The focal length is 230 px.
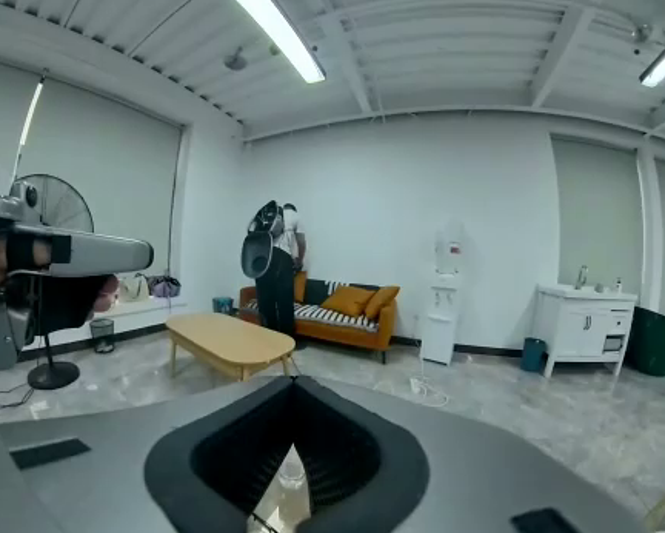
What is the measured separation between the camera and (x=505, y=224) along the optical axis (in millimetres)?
2374

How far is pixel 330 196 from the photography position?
120.30 inches

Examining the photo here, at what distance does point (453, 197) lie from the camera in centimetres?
256.1

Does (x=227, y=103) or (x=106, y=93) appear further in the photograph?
(x=227, y=103)

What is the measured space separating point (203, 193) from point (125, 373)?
2.379 meters

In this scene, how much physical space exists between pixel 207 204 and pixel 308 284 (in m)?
1.792

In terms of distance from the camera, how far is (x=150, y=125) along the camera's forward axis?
206.9 cm

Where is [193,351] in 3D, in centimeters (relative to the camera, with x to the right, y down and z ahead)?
(-86.4, 55.1, 126.4)

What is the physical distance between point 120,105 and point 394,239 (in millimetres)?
3612

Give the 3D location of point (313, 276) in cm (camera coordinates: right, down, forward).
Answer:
(-25.7, 13.5, 315.3)

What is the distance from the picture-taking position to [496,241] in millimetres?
2415

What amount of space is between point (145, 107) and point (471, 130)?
3.929m

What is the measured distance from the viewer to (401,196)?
275.8 centimetres

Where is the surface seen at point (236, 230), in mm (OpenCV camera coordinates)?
(-1511, -580, 3463)

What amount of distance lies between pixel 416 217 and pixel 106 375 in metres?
3.422

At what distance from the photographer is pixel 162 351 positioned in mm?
1848

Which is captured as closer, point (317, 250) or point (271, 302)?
point (271, 302)

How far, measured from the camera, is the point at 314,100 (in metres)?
2.736

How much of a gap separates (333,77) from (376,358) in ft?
10.218

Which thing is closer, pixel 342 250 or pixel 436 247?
pixel 436 247

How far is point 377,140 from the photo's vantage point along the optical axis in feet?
9.283
